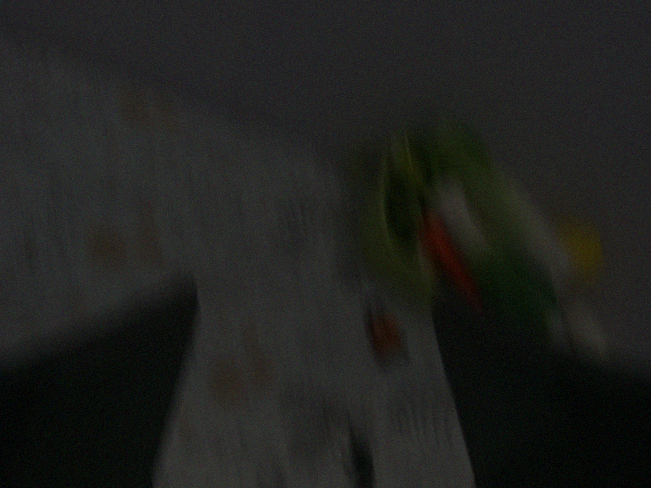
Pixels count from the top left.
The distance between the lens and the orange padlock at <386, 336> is 20.2 inches.
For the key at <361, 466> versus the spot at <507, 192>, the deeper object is the spot at <507, 192>.
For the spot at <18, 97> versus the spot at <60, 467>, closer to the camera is the spot at <60, 467>.
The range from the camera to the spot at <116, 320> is 4.2 inches.
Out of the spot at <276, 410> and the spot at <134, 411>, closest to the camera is the spot at <134, 411>.
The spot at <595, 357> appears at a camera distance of 3.3 inches.
